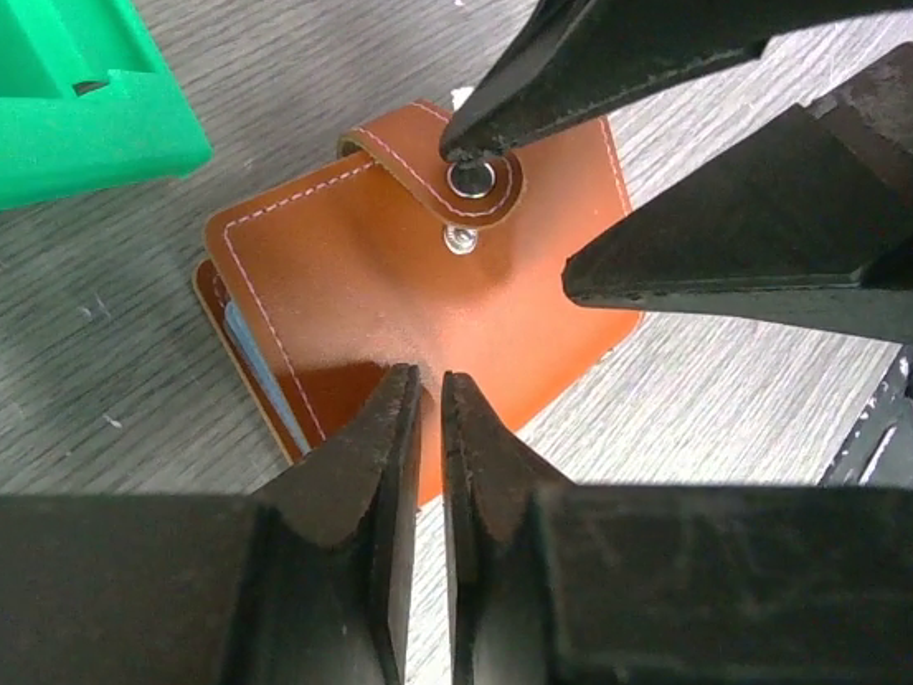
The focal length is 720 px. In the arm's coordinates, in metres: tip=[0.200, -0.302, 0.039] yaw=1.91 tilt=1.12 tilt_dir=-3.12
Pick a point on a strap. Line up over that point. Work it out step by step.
Strap: at (397, 137)
Where the gripper would land: (371, 387)
Error right in the image ≈ -0.010 m (measured in the arm's xy plane; from this camera angle, the point appears right of the landing spot)
Error up in the image ≈ 0.051 m
Image right, in the arm's axes = (cos(yaw), sin(yaw)) = (cos(1.91), sin(1.91)) = (-0.333, 0.943)
Image up, in the arm's axes = (-sin(yaw), cos(yaw)) = (-0.943, -0.333)
Move = error right · image right + error up · image up = -0.010 · (-0.333, 0.943) + 0.051 · (-0.943, -0.333) = (-0.045, -0.026) m
Goal = tip + move = (0.200, -0.302) + (-0.045, -0.026) = (0.155, -0.328) m
Length of the move = √((-0.045)² + (-0.026)²) = 0.052 m
Lined up to begin with (within 0.02 m)? 0.052 ≥ 0.02, so no
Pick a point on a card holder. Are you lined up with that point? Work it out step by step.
Card holder: at (339, 289)
Where the gripper would land: (371, 387)
Error right in the image ≈ -0.020 m
Error up in the image ≈ 0.019 m
Image right, in the arm's axes = (cos(yaw), sin(yaw)) = (cos(1.91), sin(1.91)) = (-0.333, 0.943)
Image up, in the arm's axes = (-sin(yaw), cos(yaw)) = (-0.943, -0.333)
Move = error right · image right + error up · image up = -0.020 · (-0.333, 0.943) + 0.019 · (-0.943, -0.333) = (-0.011, -0.025) m
Goal = tip + move = (0.200, -0.302) + (-0.011, -0.025) = (0.189, -0.327) m
Length of the move = √((-0.011)² + (-0.025)²) = 0.027 m
Lined up (within 0.02 m)? 0.027 ≥ 0.02, so no
